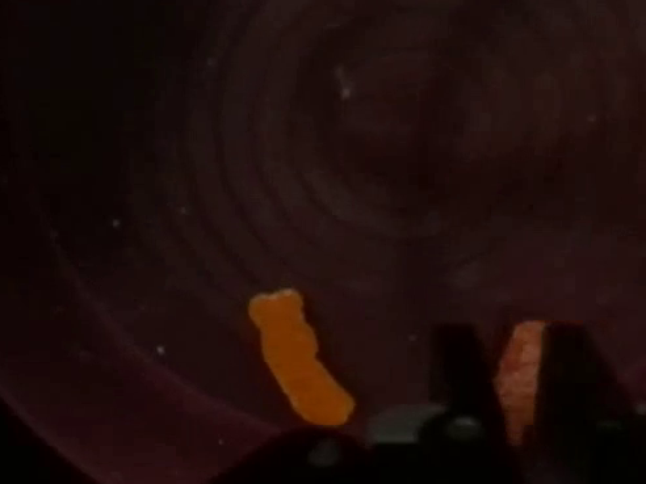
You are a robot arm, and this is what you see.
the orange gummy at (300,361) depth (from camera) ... 0.206 m.
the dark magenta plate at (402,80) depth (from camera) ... 0.186 m.
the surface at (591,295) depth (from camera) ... 0.200 m.
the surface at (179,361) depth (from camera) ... 0.209 m.
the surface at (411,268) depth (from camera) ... 0.200 m.
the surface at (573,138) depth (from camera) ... 0.190 m.
